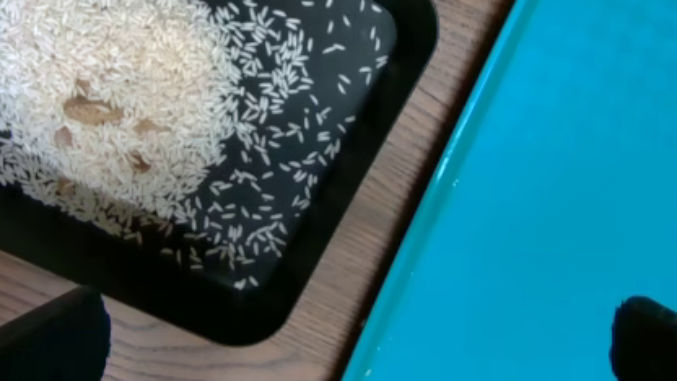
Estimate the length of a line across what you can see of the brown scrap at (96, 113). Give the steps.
Actual span ≈ 2.6 cm
Edges: (64, 105), (119, 119)
Span in pixels = √((119 - 64)² + (119 - 105)²) = 57 px
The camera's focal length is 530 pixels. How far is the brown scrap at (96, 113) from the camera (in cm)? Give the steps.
Depth = focal length · actual span / span in pixels = 530 · 2.6 / 57 = 24.2 cm
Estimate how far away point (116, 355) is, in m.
0.274
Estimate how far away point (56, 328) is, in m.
0.079
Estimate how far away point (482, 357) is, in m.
0.300
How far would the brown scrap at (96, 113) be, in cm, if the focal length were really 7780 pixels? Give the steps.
Depth = focal length · actual span / span in pixels = 7780 · 2.6 / 57 = 354.9 cm
